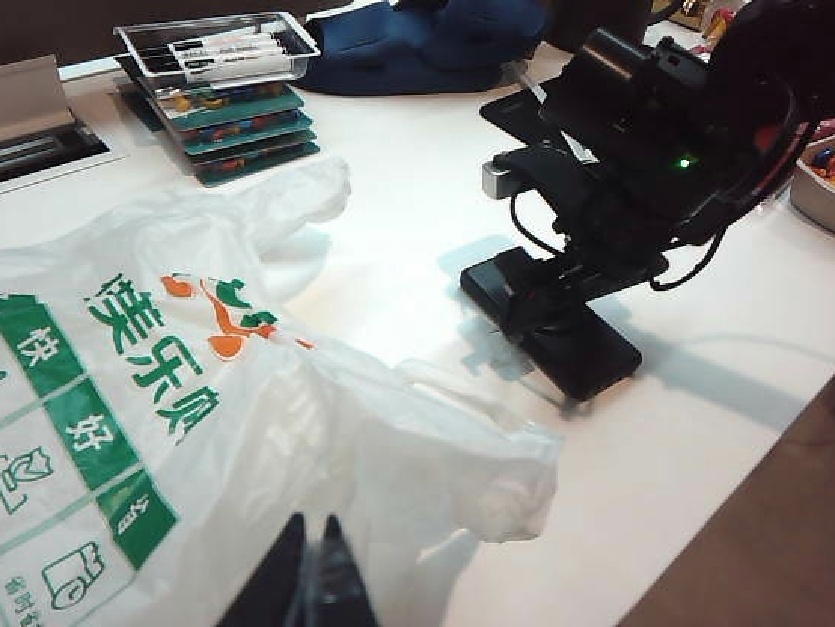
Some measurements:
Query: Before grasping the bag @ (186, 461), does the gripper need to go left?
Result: Yes
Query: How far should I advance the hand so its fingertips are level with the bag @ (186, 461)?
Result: ~128 mm
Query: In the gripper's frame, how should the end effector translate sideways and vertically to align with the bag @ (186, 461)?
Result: Left: 66 mm; down: 113 mm
